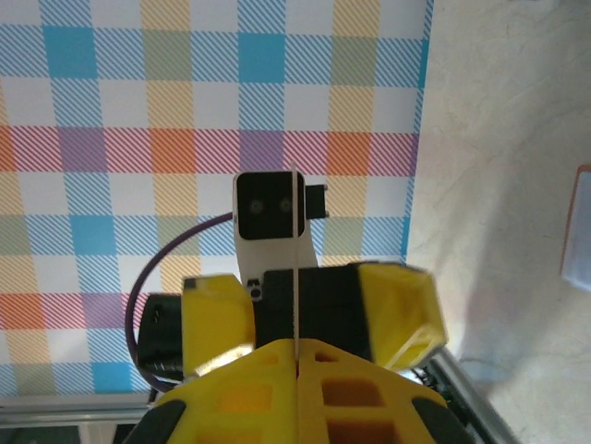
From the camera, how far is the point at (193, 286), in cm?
about 15.8 centimeters
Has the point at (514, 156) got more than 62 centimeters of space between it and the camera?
nope
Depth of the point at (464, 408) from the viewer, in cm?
about 48.8 centimeters
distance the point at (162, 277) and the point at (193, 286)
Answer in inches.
about 25.2 inches
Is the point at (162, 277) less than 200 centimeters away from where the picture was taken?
yep
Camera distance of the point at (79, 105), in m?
about 0.671 meters
